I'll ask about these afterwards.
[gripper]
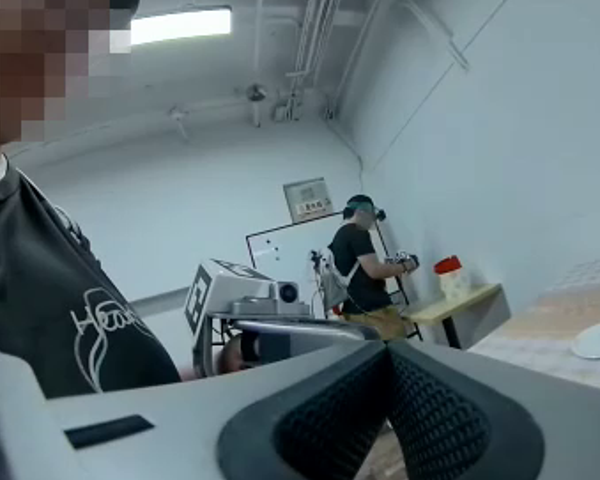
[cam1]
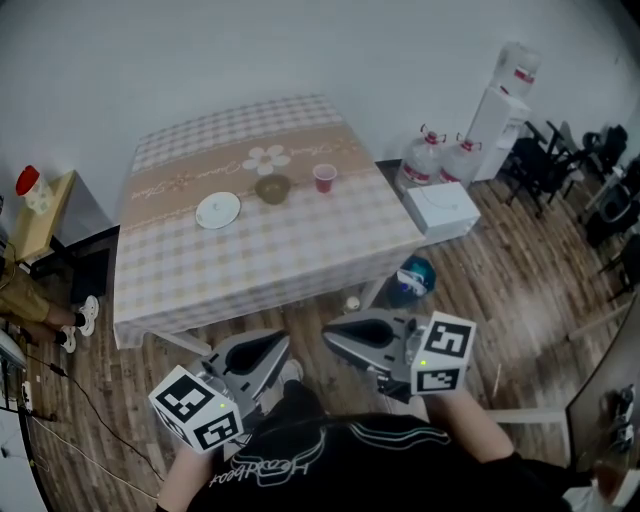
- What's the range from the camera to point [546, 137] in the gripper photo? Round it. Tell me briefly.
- Its depth is about 0.9 metres.
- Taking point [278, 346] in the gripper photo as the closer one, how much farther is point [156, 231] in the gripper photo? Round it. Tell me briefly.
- Around 2.6 metres deeper.
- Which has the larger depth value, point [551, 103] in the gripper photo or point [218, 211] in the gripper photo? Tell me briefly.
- Point [218, 211] in the gripper photo is further away.
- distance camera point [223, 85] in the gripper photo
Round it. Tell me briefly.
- 2.6 metres.
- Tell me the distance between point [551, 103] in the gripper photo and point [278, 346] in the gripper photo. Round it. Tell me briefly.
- My estimate is 1.5 metres.
